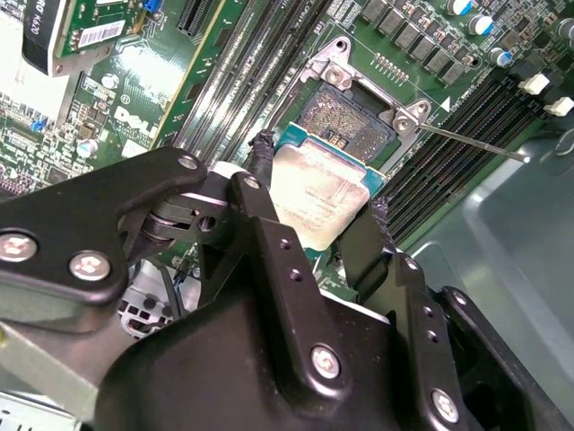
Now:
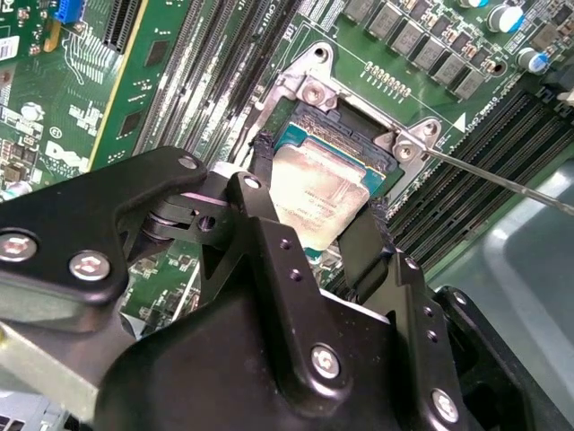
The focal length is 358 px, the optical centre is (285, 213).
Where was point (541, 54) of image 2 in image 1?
[506, 52]
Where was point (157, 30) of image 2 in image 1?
[225, 21]
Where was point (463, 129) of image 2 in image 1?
[448, 109]
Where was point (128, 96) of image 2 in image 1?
[197, 69]
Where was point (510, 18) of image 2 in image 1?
[484, 24]
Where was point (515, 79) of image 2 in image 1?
[488, 71]
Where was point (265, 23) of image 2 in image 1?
[300, 20]
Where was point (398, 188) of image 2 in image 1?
[396, 156]
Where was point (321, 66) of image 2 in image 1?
[341, 55]
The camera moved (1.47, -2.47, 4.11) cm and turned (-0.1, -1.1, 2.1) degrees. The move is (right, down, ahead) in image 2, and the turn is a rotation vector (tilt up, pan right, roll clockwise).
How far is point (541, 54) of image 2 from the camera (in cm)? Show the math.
In image 1: (506, 52)
Lens distortion: small
Corrected for the turn = (506, 52) rotated by (0.1, 1.1, -2.1) degrees = (510, 41)
Disparity in x = 510 − 541 = -31 px
Pixels from centre = 510 − 285 = 225 px
Depth = (focal length × move right − pixels from centre × move ahead) / disparity = (358 × 1.47 − 225 × 4.11) / (-31) = (526.26 − 924.75) / (-31) = -398.49 / (-31) = 12.9 cm
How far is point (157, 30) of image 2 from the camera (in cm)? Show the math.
In image 1: (225, 21)
Lens distortion: small
Corrected for the turn = (225, 21) rotated by (0.1, 1.1, -2.1) degrees = (225, 23)
Disparity in x = 225 − 157 = 68 px
Pixels from centre = 225 − 285 = -60 px
Depth = (focal length × move right − pixels from centre × move ahead) / disparity = (358 × 1.47 − (-60) × 4.11) / 68 = (526.26 − (-246.6)) / 68 = 772.86 / 68 = 11.4 cm
